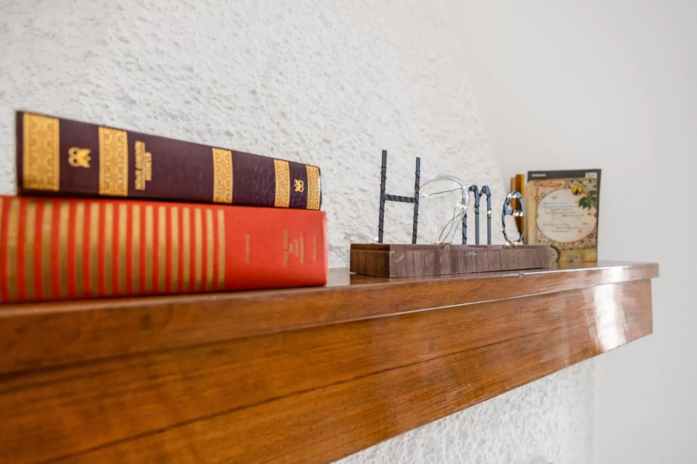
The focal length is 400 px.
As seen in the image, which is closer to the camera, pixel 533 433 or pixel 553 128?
pixel 533 433

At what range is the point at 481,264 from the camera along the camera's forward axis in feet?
2.12

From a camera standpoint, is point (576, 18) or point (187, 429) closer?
point (187, 429)

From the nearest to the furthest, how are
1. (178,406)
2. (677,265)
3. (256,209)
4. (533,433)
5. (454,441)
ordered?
1. (178,406)
2. (256,209)
3. (454,441)
4. (533,433)
5. (677,265)

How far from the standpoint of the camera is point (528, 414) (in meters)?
1.04

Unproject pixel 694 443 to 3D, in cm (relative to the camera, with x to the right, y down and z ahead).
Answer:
(109, 67, 130)

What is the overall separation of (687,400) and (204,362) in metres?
1.62

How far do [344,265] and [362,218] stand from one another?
112 mm

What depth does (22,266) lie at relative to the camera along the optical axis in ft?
0.89

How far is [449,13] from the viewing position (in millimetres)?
1388

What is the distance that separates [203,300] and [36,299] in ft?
0.38

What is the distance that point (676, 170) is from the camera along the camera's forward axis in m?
1.33

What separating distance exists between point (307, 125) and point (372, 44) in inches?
11.8

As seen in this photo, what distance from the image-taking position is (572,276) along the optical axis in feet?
2.42

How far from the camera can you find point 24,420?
0.83 feet

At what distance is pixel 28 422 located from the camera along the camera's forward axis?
25cm

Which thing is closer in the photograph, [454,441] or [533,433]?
[454,441]

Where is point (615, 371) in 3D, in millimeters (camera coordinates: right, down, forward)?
(903, 474, 1387)

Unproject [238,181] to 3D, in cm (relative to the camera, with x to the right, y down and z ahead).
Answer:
(-10, -5, 38)

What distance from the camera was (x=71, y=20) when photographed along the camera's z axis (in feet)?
1.68

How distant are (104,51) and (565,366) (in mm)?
913

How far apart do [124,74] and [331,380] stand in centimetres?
49

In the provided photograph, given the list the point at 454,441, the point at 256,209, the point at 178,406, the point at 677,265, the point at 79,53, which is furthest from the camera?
the point at 677,265
